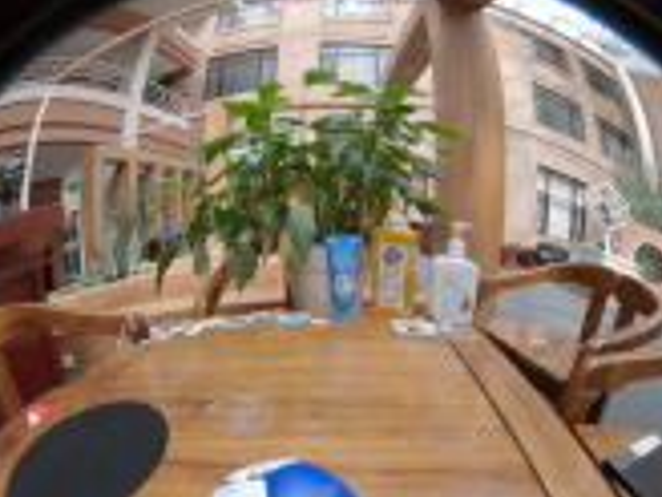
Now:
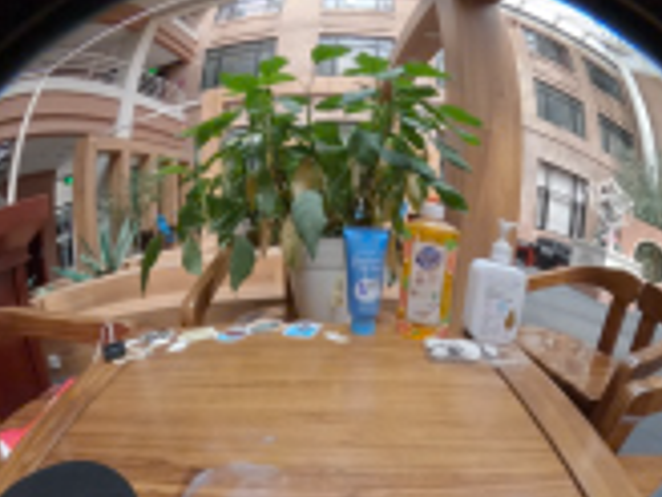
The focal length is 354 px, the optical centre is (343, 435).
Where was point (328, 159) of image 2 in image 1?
[320, 175]
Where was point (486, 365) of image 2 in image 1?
[440, 339]
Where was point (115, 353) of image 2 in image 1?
[141, 336]
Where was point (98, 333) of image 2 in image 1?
[120, 326]
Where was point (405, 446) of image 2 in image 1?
[360, 386]
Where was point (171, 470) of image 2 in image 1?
[189, 402]
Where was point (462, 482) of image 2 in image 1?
[398, 407]
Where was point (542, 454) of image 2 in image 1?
[472, 394]
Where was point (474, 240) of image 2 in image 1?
hidden
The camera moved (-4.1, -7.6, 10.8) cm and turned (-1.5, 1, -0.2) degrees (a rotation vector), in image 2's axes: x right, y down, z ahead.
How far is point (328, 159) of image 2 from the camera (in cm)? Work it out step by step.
Match in image 1: (320, 175)
Lens distortion: too large to triangulate
Depth ≈ 72.9 cm
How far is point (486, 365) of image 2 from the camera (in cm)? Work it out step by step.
Match in image 1: (440, 339)
Lens distortion: too large to triangulate
Depth ≈ 44.1 cm
